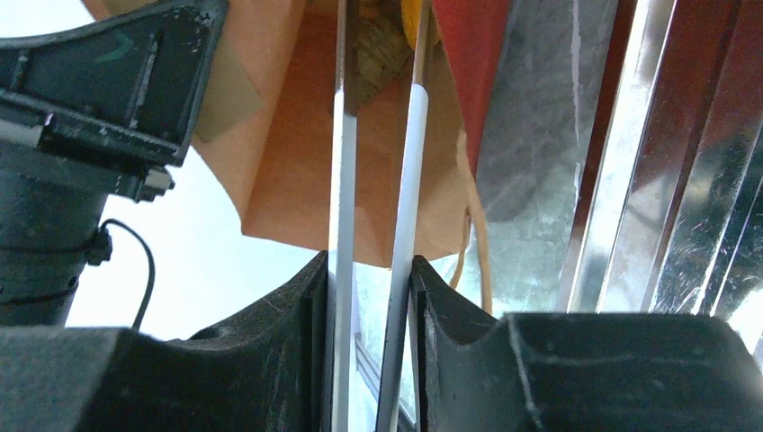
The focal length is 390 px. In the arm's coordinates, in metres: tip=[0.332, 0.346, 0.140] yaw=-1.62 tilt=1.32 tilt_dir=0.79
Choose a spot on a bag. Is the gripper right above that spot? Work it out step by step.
Bag: at (263, 130)
Going straight down, the gripper lands at: (625, 238)
Error right in the picture ≈ -0.119 m
Error up in the picture ≈ 0.053 m
Picture right, in the arm's axes = (cos(yaw), sin(yaw)) = (cos(-1.62), sin(-1.62)) = (-0.049, -0.999)
Picture up, in the arm's axes = (-sin(yaw), cos(yaw)) = (0.999, -0.049)
Move = error right × picture right + error up × picture up = -0.119 × (-0.049, -0.999) + 0.053 × (0.999, -0.049) = (0.059, 0.116) m
Goal = tip + move = (0.332, 0.346) + (0.059, 0.116) = (0.391, 0.462) m
Length of the move = √(0.059² + 0.116²) = 0.130 m
Lined up (within 0.02 m)? 0.130 ≥ 0.02, so no
